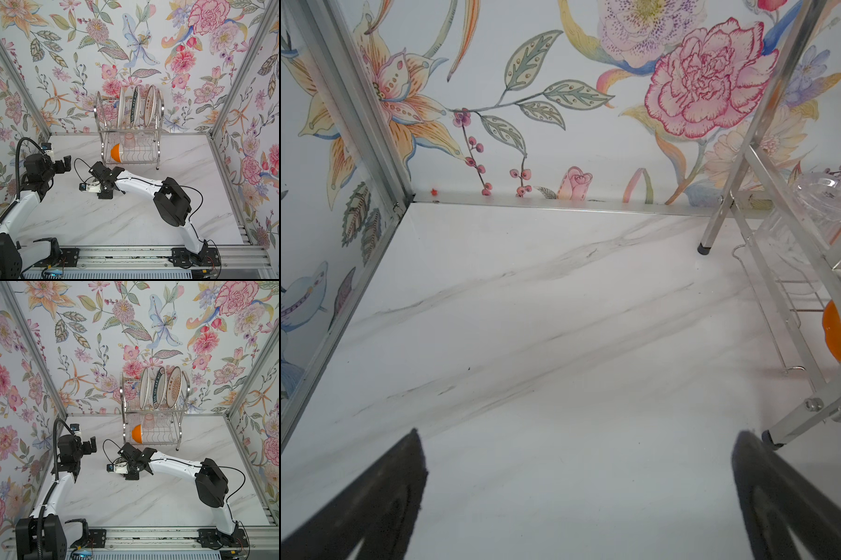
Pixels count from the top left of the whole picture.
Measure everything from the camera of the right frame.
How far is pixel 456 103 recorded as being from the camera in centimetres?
42.1

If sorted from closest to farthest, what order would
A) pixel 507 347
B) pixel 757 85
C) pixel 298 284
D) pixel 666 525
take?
pixel 666 525 < pixel 507 347 < pixel 298 284 < pixel 757 85

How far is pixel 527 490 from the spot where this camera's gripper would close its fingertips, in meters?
0.206

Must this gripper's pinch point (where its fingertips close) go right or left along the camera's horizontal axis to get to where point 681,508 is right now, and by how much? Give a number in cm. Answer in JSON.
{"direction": "right", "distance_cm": 9.4}

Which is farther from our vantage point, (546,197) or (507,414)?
(546,197)

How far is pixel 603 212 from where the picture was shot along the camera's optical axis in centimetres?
47.4

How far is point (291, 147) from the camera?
13.54 inches

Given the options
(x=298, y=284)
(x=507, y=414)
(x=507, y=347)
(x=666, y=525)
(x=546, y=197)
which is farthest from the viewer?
(x=546, y=197)

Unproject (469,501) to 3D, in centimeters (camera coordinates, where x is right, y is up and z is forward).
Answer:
(-7.2, -16.6, 26.1)

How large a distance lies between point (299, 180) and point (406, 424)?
0.272 meters

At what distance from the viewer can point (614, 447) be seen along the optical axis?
0.928 feet

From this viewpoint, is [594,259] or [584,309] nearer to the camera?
[584,309]

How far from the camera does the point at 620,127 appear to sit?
17.11 inches

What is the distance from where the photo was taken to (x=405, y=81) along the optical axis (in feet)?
1.326

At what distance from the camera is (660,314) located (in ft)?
1.200

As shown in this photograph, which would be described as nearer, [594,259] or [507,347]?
[507,347]

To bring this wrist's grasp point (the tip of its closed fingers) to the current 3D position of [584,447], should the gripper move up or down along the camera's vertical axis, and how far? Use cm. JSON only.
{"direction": "down", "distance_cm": 9.0}

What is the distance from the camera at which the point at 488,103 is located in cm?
42.0

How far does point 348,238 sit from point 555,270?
279 millimetres

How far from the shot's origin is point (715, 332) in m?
0.352

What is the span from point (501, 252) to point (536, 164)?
0.150 metres

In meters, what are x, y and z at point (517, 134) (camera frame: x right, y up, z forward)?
(-0.061, 0.194, 0.448)

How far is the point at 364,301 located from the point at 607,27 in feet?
1.330

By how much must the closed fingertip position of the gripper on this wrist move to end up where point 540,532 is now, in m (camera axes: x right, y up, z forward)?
(-0.020, -0.134, 0.153)

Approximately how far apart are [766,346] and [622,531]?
234mm

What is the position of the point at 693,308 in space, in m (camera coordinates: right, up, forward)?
(0.160, -0.031, 0.372)

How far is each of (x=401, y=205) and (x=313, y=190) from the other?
13.6 centimetres
